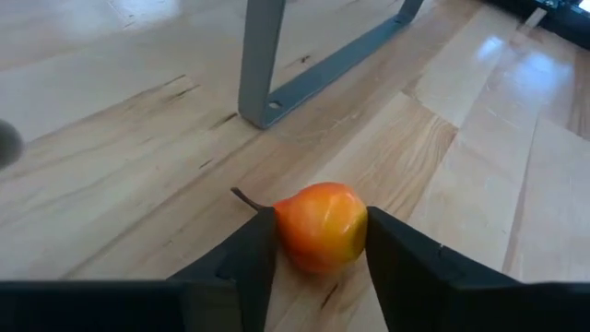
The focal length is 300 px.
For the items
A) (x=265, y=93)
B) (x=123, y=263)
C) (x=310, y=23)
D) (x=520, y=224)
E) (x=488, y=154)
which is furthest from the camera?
(x=310, y=23)

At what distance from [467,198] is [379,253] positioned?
8.6 cm

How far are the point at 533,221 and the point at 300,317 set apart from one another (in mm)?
132

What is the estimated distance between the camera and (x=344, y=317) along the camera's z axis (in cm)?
9.9

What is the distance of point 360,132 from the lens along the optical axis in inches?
6.28

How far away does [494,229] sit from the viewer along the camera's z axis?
0.460 ft

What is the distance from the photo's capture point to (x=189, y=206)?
11.0 cm

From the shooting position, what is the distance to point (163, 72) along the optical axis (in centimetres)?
15.1

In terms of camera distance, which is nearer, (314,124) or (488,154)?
(314,124)

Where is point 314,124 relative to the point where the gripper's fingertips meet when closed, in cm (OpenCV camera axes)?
(-0.1, -4.2, 4.5)

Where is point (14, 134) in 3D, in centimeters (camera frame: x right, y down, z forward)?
(-10.6, -1.3, 11.1)

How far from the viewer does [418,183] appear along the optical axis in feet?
0.48

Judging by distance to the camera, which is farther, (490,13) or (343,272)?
(490,13)

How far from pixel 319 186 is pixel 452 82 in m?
0.17

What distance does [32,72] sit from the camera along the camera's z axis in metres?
0.13

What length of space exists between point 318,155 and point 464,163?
85mm

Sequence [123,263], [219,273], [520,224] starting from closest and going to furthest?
1. [219,273]
2. [123,263]
3. [520,224]

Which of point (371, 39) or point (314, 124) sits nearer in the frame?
point (314, 124)

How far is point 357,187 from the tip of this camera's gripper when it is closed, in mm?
33

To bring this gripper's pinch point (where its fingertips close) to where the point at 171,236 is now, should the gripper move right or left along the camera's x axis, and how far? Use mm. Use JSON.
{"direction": "left", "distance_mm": 53}

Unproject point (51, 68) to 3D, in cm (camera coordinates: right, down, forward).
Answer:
(-11.2, -4.6, 13.4)

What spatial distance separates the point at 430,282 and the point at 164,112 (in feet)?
0.41

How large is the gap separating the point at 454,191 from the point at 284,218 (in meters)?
0.10

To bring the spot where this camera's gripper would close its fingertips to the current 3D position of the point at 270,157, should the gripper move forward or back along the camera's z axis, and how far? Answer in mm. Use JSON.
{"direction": "forward", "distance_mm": 24}

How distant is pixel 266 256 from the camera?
0.08m

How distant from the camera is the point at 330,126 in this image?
0.16 m

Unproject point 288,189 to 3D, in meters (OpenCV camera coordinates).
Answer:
(-0.004, 0.009, 0.125)
